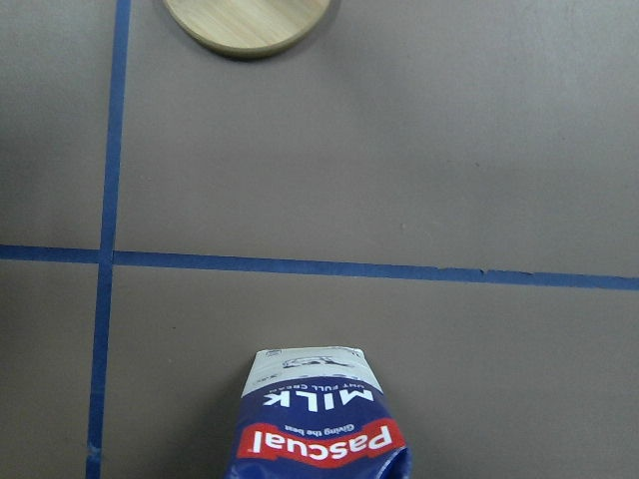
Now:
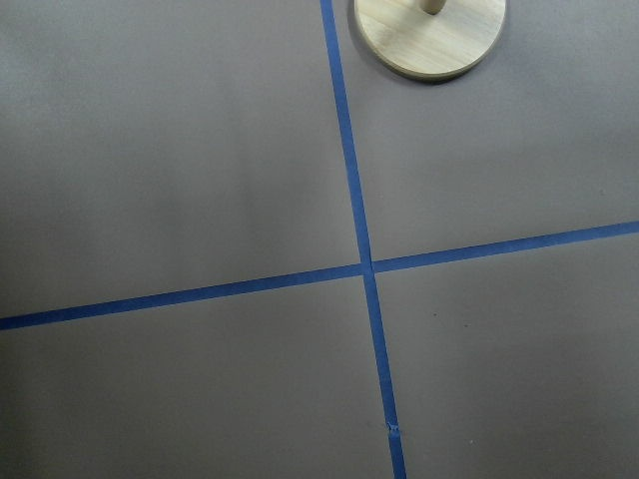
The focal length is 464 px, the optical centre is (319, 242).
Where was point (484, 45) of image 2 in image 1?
[295, 26]
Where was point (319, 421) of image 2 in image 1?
[8, 425]
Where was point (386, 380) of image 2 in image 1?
[99, 393]
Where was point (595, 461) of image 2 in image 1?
out of view
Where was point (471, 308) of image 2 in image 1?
[218, 329]
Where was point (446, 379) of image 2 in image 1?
[170, 406]
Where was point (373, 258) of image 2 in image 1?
[115, 247]
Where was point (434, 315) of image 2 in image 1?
[173, 329]
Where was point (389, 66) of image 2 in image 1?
[181, 27]
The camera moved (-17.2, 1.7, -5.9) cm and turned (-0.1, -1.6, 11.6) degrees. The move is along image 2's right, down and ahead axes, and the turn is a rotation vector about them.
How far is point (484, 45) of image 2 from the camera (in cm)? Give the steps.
Match in image 1: (295, 26)
Lens distortion: small
With the camera's turn undone = (295, 26) rotated by (0.1, 1.6, -11.6) degrees = (265, 33)
Parallax in x = 265 − 484 = -219 px
Pixels from centre = 265 − 319 = -54 px
Depth = (focal length × move right − pixels from centre × move ahead) / parallax = (464 × (-17.2) − (-54) × (-5.9)) / (-219) = (-7980.8 − 318.6) / (-219) = -8299.4 / (-219) = 37.9 cm
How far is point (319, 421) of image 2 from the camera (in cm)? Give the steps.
Match in image 1: (8, 425)
Lens distortion: small
With the camera's turn undone = (8, 425) rotated by (0.1, 1.6, -11.6) degrees = (69, 477)
Parallax in x = 69 − 319 = -250 px
Pixels from centre = 69 − 319 = -250 px
Depth = (focal length × move right − pixels from centre × move ahead) / parallax = (464 × (-17.2) − (-250) × (-5.9)) / (-250) = (-7980.8 − 1475) / (-250) = -9455.8 / (-250) = 37.8 cm
